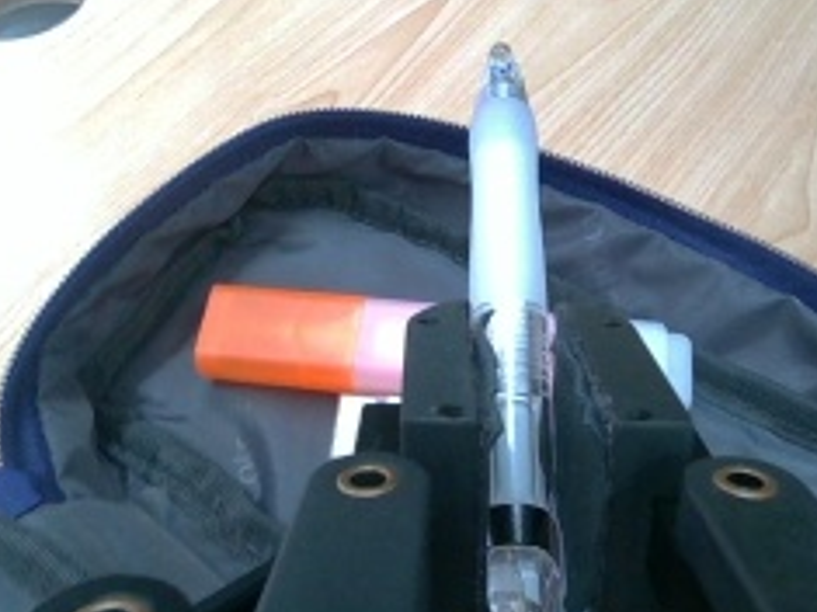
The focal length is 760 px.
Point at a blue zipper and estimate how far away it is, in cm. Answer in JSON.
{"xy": [571, 179], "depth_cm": 20.0}
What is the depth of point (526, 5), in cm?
29.4
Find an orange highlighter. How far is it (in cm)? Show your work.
Position in the image: (300, 339)
Edge pixels: (304, 386), (314, 292)
Apparent size = √((314 − 304)² + (386 − 292)²) = 95 px
Actual size ≈ 2.3 cm
Distance from the camera = focal length × actual size ÷ apparent size = 760 × 2.3 ÷ 95 = 18.4 cm
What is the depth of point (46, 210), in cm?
23.4
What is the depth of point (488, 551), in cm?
9.5
